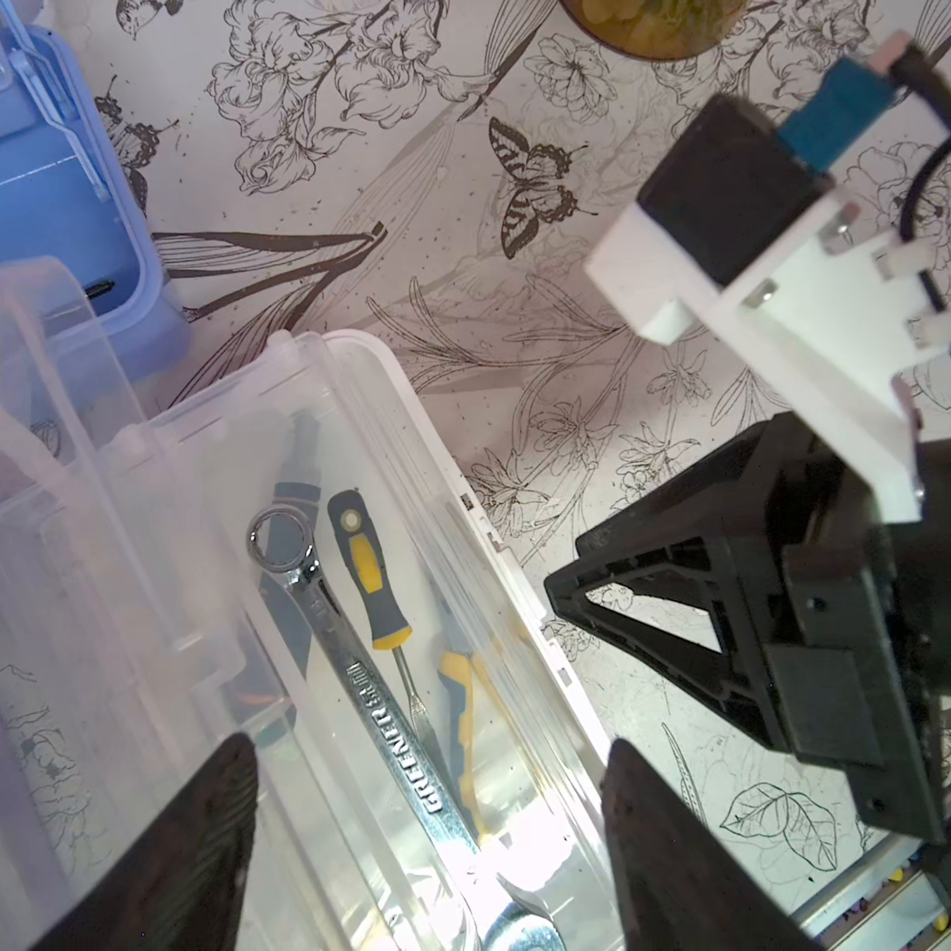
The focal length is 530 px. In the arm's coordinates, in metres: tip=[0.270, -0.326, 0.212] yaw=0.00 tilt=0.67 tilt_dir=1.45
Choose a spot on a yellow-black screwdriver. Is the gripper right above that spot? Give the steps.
Yellow-black screwdriver: pixel (366, 567)
Going straight down, the gripper lands at: (403, 646)
Error right in the image ≈ -0.019 m
Error up in the image ≈ 0.038 m
Image right, in the arm's axes = (cos(yaw), sin(yaw)) = (cos(0.00), sin(0.00)) = (1.000, 0.000)
Image up, in the arm's axes = (-sin(yaw), cos(yaw)) = (0.000, 1.000)
Move = error right * image right + error up * image up = -0.019 * (1.000, 0.000) + 0.038 * (0.000, 1.000) = (-0.019, 0.038) m
Goal = tip + move = (0.270, -0.326) + (-0.019, 0.038) = (0.251, -0.288) m
Length of the move = sqrt((-0.019)^2 + 0.038^2) = 0.042 m
Lined up (within 0.02 m)? 0.042 >= 0.02, so no
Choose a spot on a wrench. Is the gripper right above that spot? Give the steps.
Wrench: pixel (354, 658)
Going straight down, the gripper lands at: (403, 646)
Error right in the image ≈ -0.024 m
Error up in the image ≈ -0.003 m
Image right, in the arm's axes = (cos(yaw), sin(yaw)) = (cos(0.00), sin(0.00)) = (1.000, 0.000)
Image up, in the arm's axes = (-sin(yaw), cos(yaw)) = (0.000, 1.000)
Move = error right * image right + error up * image up = -0.024 * (1.000, 0.000) + (-0.003) * (0.000, 1.000) = (-0.024, -0.003) m
Goal = tip + move = (0.270, -0.326) + (-0.024, -0.003) = (0.246, -0.329) m
Length of the move = sqrt((-0.024)^2 + (-0.003)^2) = 0.024 m
Lined up (within 0.02 m)? 0.024 >= 0.02, so no
